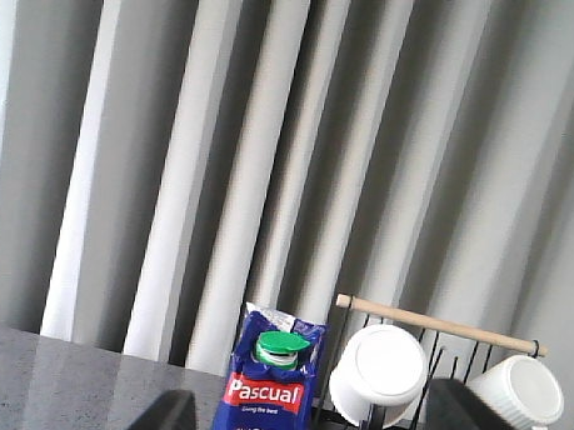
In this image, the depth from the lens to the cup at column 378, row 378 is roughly 24.1 inches.
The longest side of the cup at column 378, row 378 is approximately 4.6 inches.
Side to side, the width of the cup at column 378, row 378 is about 3.3 inches.
